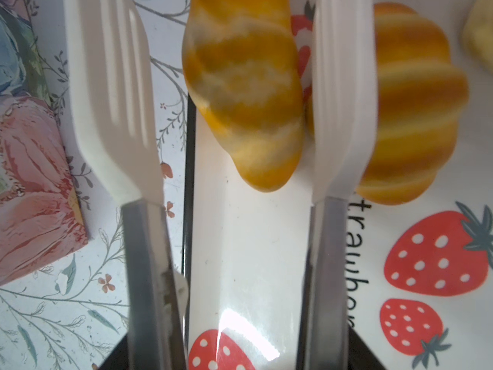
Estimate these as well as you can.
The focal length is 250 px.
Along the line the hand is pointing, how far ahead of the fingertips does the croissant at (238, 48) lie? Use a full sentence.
The croissant at (238, 48) lies ahead of the gripper tips, along the gripper axis, by 2.6 in.
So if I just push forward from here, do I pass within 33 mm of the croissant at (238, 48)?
No
